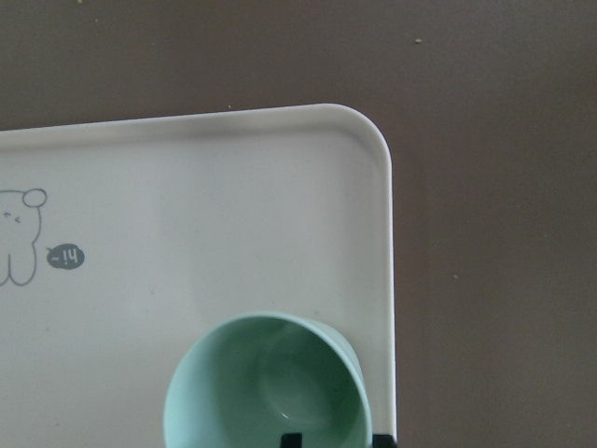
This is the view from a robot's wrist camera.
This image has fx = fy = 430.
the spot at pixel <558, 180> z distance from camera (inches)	8.2
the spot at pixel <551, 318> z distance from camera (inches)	8.2
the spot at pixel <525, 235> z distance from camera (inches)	8.3
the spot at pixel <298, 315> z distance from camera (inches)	9.3
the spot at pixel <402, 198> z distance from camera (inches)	8.9
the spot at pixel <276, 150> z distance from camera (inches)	9.5
